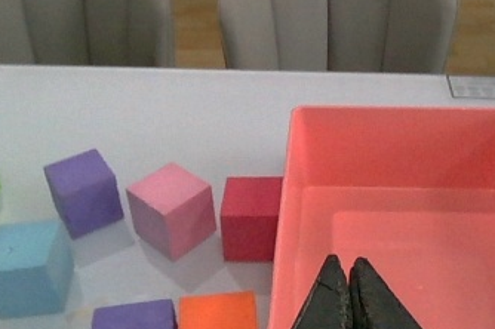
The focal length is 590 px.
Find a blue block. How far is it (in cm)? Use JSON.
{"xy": [25, 271], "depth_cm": 49.4}
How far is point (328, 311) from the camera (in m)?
0.083
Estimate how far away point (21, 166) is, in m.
0.720
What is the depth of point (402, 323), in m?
0.081
